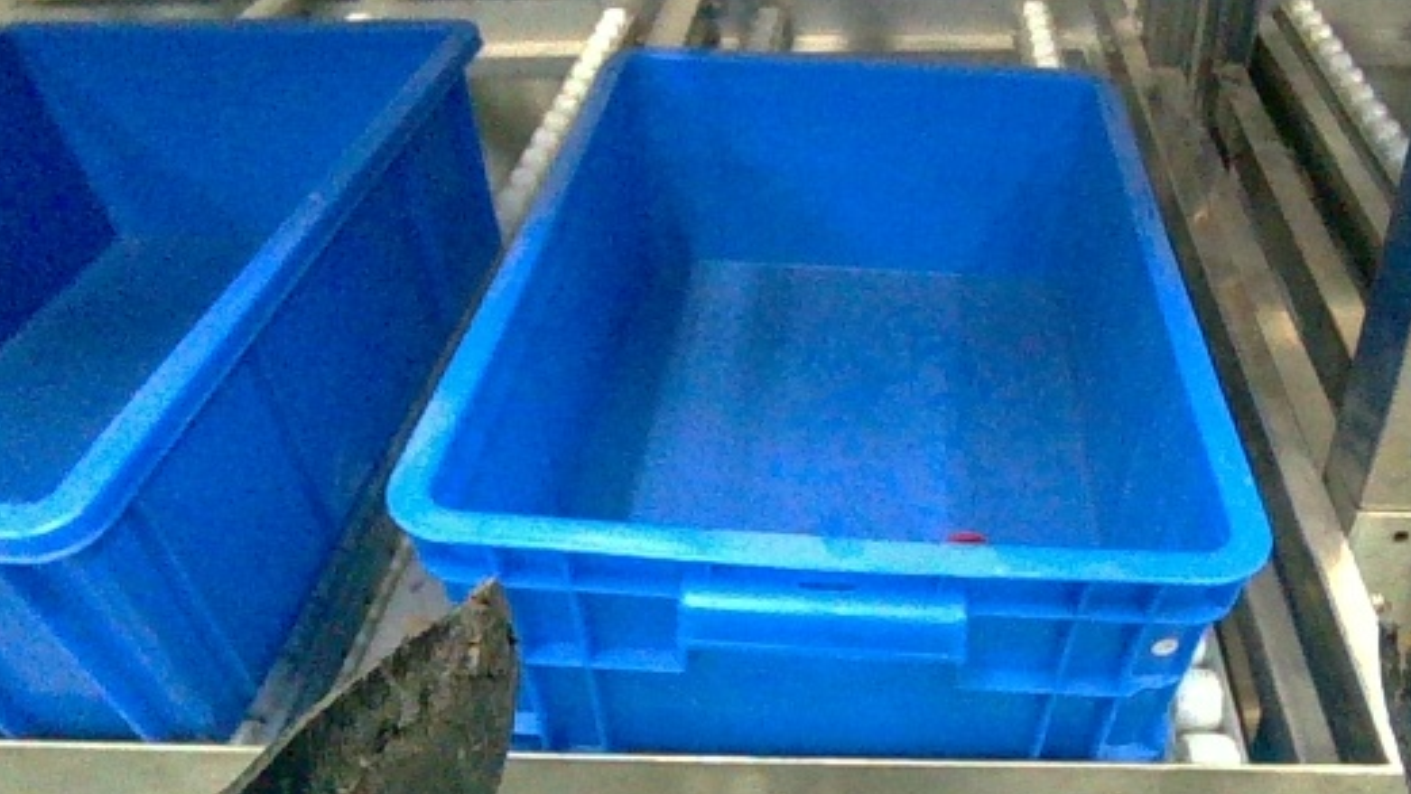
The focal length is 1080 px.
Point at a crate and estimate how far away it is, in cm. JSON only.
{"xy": [827, 437], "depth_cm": 67.1}
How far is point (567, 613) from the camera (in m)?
0.409
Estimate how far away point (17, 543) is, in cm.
37.5
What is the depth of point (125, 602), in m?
0.413
